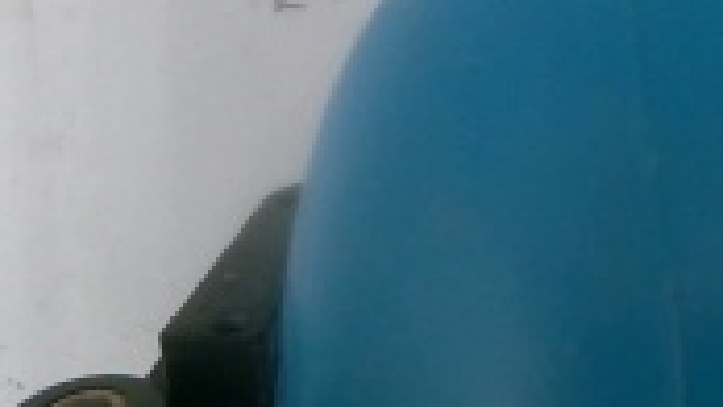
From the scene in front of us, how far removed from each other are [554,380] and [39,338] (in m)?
0.209

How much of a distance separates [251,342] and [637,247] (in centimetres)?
3.3

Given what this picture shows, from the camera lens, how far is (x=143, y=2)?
8.67 inches

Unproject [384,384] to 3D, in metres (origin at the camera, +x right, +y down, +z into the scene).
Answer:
(0.002, 0.014, 0.069)

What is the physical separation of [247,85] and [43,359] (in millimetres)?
92

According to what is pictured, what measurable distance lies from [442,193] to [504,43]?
1.5 centimetres

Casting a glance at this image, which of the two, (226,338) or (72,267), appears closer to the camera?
(226,338)

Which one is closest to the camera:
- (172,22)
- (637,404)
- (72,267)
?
(637,404)

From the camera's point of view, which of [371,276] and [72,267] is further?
[72,267]

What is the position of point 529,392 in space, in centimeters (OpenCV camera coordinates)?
(1.2, 1.4, 6.5)

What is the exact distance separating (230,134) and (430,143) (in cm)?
15.5

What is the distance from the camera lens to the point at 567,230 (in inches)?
2.72

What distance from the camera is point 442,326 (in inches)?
2.71

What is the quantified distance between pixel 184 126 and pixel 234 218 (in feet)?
0.083

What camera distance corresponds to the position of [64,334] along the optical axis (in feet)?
0.814

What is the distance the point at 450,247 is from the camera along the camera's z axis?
7.1cm

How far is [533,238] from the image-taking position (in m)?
0.069

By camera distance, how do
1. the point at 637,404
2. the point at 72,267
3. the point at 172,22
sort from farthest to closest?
the point at 72,267, the point at 172,22, the point at 637,404

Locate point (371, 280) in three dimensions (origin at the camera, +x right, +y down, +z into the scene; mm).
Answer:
(1, 6, 73)

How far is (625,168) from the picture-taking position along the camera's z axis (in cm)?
7.1

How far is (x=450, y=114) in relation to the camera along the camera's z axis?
76mm

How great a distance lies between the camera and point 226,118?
0.738ft

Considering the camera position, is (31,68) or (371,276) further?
(31,68)
